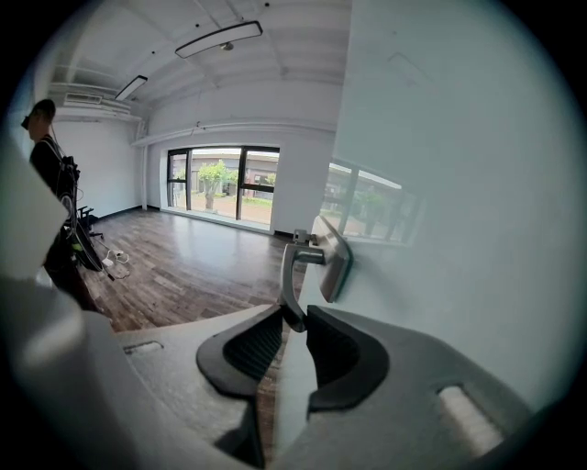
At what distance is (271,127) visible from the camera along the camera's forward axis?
212.1 cm

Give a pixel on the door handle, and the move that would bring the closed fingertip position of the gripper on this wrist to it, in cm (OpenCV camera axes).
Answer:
(287, 274), offset (-0.1, -1.6, 2.0)

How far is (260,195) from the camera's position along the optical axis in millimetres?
3020

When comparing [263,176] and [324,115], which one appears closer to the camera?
[324,115]

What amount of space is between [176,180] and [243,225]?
260.1 centimetres

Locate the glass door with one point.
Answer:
[450,229]

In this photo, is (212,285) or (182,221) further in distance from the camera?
(182,221)

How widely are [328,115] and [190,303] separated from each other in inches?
128.89

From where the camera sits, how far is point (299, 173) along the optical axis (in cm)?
249.5

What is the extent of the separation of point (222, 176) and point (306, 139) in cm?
215.2

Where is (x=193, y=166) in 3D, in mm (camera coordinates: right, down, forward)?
(-2732, -1845, 2985)

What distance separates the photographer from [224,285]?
138.5 cm

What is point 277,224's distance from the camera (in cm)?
291.6

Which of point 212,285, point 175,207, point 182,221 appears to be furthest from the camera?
point 175,207

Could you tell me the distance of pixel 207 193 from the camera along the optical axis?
3182 millimetres

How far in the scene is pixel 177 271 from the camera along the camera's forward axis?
1.393 m

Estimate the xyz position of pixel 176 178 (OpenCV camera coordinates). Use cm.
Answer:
(-342.9, -163.5, 307.3)

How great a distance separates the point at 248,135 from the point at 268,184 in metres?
1.129

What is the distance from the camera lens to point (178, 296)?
1.090 m
